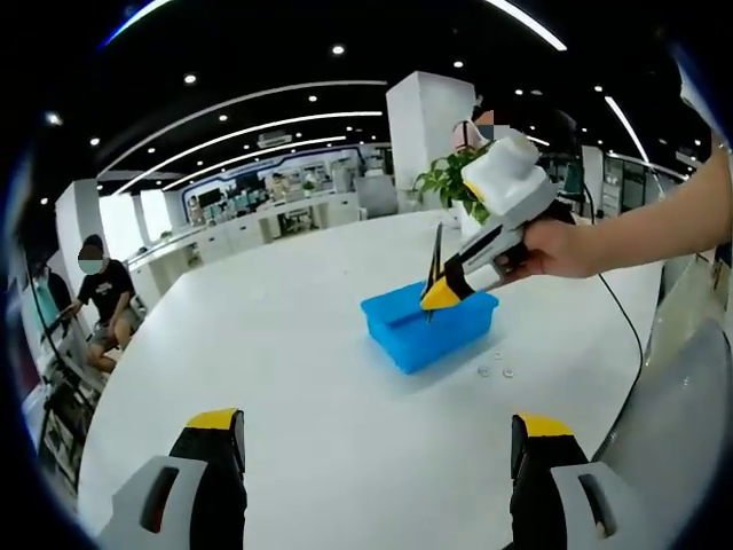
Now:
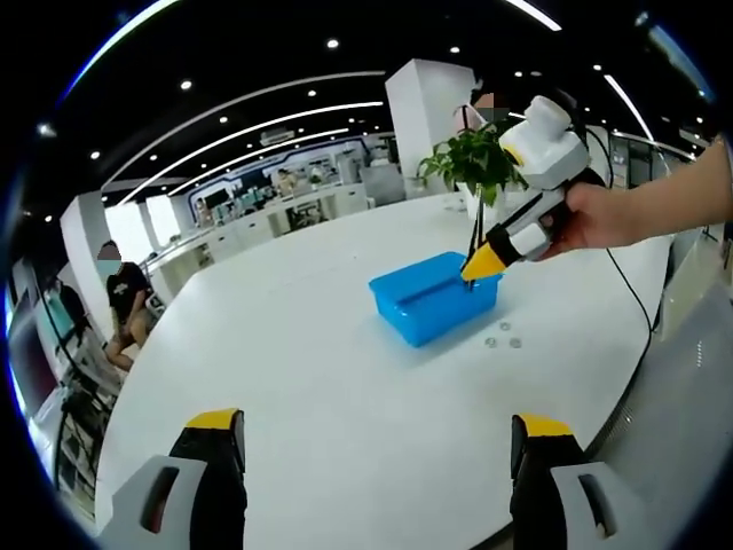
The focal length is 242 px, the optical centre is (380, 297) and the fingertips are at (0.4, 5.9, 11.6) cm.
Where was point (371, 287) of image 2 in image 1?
[363, 307]
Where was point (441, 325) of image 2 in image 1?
[432, 353]
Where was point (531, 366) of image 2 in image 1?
[525, 395]
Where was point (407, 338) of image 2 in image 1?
[398, 364]
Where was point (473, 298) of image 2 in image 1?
[467, 326]
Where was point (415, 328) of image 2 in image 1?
[406, 354]
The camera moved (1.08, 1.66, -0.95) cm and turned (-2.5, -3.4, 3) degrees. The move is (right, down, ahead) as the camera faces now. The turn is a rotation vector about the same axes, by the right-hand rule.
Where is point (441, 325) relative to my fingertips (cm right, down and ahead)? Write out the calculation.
In image 1: (432, 353)
Lens distortion: too large to triangulate
Depth ~ 30.3 cm
Right of the camera ~ 7.9 cm
Down from the camera ~ 3.7 cm
Offset = (right, down, depth) - fingertips = (7.9, 3.7, 30.3) - (0.4, 5.9, 11.6) = (7.5, -2.2, 18.7) cm
Between the fingers? no
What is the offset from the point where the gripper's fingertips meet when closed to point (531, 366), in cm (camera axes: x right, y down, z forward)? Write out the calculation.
In image 1: (525, 395)
Lens distortion: too large to triangulate
Depth ~ 23.7 cm
Right of the camera ~ 18.0 cm
Down from the camera ~ 8.1 cm
Offset = (right, down, depth) - fingertips = (18.0, 8.1, 23.7) - (0.4, 5.9, 11.6) = (17.6, 2.2, 12.1) cm
Between the fingers? no
